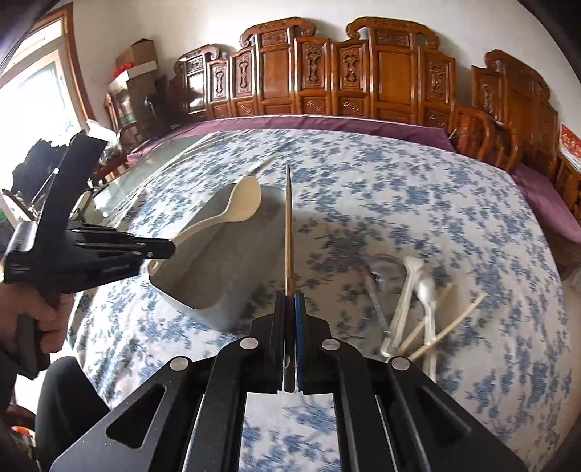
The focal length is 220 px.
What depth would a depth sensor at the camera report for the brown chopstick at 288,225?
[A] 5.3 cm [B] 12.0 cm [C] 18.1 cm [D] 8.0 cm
[C]
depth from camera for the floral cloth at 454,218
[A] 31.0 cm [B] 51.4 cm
[A]
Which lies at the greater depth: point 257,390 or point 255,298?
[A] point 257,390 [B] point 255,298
[B]
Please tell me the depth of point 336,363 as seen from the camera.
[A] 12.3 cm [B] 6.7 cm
[B]
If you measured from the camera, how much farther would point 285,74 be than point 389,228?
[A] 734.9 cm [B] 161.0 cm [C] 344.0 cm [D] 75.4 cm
[D]
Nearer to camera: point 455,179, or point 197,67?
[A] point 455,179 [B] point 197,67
[A]
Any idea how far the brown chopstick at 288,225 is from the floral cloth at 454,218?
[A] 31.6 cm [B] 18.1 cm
[A]
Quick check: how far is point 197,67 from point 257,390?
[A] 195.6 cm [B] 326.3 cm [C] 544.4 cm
[A]
